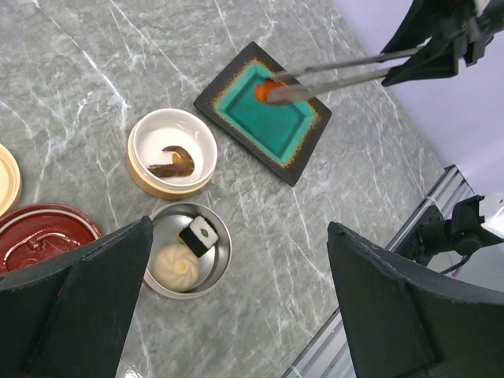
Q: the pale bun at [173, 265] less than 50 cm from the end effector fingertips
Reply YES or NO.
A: YES
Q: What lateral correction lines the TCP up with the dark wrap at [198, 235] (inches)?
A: 2.4 in left, approximately.
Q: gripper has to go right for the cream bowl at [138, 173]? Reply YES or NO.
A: NO
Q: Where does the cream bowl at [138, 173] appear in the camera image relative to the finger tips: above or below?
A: In the camera image, the cream bowl at [138, 173] is above the finger tips.
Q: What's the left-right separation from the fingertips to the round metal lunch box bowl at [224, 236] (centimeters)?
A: It's 3.0 cm left.
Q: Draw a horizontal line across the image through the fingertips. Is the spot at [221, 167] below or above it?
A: In the image, the spot at [221, 167] is above the fingertips.
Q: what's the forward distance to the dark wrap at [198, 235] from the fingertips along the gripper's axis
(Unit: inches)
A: 4.6 in more.
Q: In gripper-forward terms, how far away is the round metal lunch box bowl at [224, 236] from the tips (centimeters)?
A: 12.7 cm from the fingertips.
